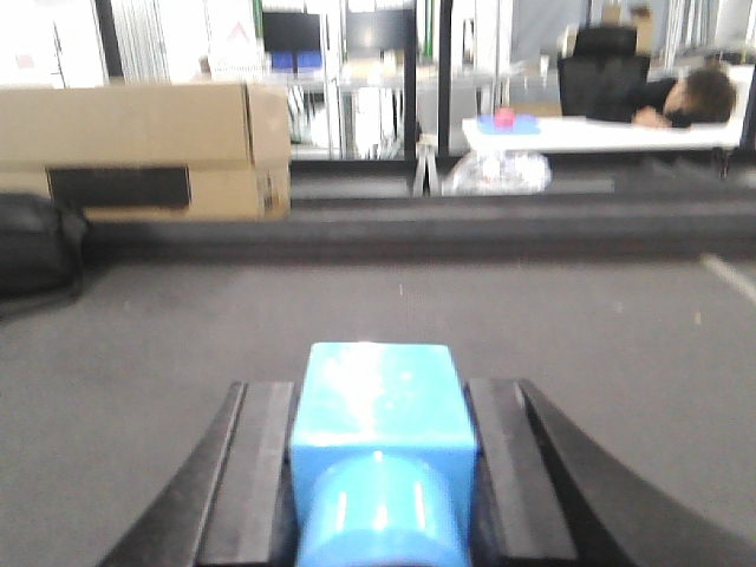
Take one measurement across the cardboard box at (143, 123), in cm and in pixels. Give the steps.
True span: about 12.4 cm
Opposite edges: (143, 84), (145, 164)
Apparent span = sqrt((145 - 143)^2 + (164 - 84)^2) = 80 px
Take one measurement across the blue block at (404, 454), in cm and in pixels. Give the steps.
True span: about 2.8 cm
Opposite edges: (291, 454), (476, 454)
Apparent span = 476 - 291 = 185 px
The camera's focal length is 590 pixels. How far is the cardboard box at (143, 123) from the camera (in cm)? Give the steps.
Depth = focal length * true span / apparent span = 590 * 12.4 / 80 = 91.5 cm
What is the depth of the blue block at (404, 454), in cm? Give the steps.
Depth = focal length * true span / apparent span = 590 * 2.8 / 185 = 8.9 cm
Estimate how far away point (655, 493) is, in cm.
7.9
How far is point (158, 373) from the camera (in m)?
0.68
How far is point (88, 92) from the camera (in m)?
0.92
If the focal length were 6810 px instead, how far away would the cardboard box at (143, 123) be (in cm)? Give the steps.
Depth = focal length * true span / apparent span = 6810 * 12.4 / 80 = 1055.5 cm
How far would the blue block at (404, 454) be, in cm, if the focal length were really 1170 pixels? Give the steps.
Depth = focal length * true span / apparent span = 1170 * 2.8 / 185 = 17.7 cm
